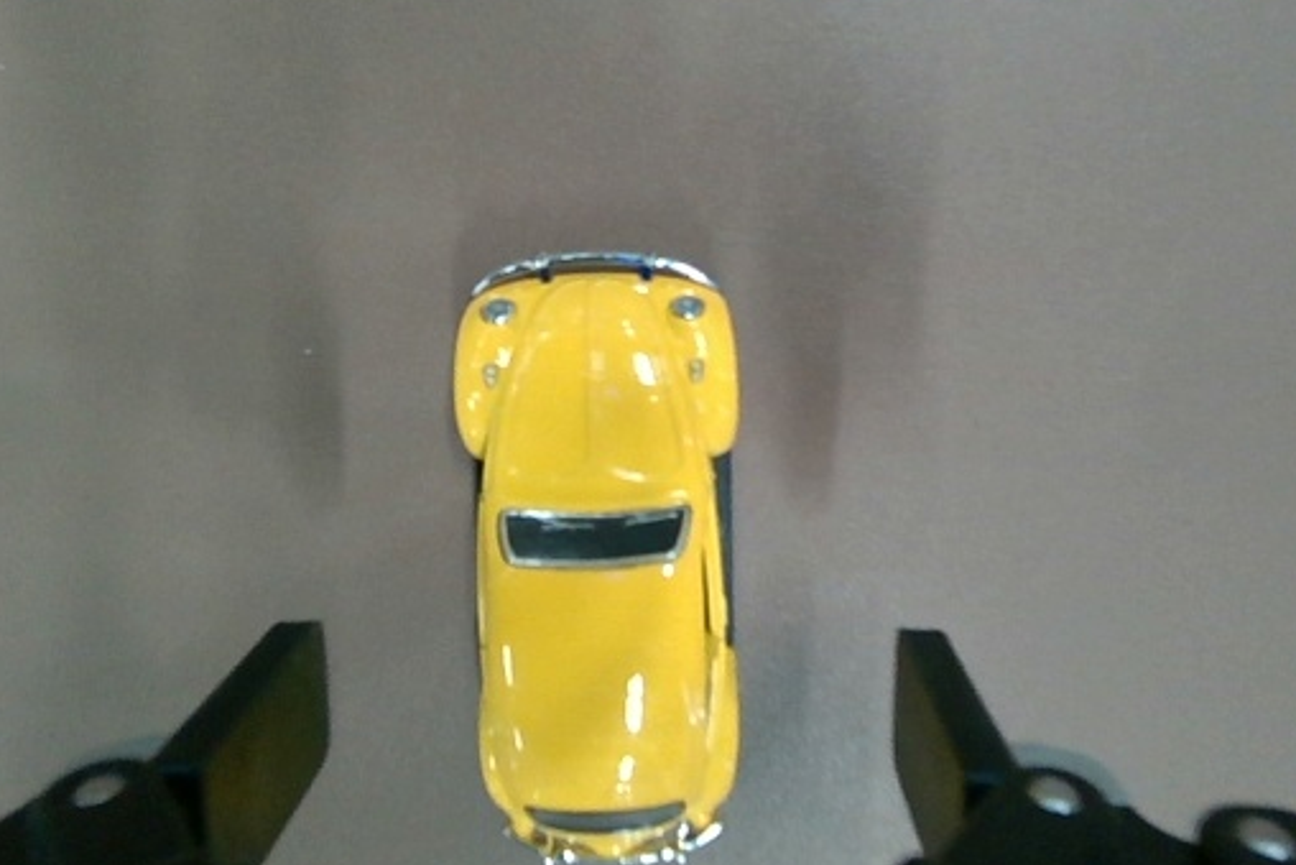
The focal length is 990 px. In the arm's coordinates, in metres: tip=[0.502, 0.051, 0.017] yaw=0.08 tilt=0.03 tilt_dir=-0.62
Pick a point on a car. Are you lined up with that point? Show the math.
Car: pixel (598, 547)
Spot straight below the gripper: (619, 651)
Offset right in the picture ≈ -0.002 m
Offset up in the picture ≈ 0.022 m
Picture right, in the arm's axes = (cos(yaw), sin(yaw)) = (cos(0.08), sin(0.08)) = (0.997, 0.080)
Picture up, in the arm's axes = (-sin(yaw), cos(yaw)) = (-0.080, 0.997)
Move = offset right × picture right + offset up × picture up = -0.002 × (0.997, 0.080) + 0.022 × (-0.080, 0.997) = (-0.004, 0.022) m
Target = tip + move = (0.502, 0.051) + (-0.004, 0.022) = (0.498, 0.073) m
Length of the move = √((-0.004)² + 0.022²) = 0.022 m
Lined up (within 0.02 m)? 0.022 ≥ 0.02, so no
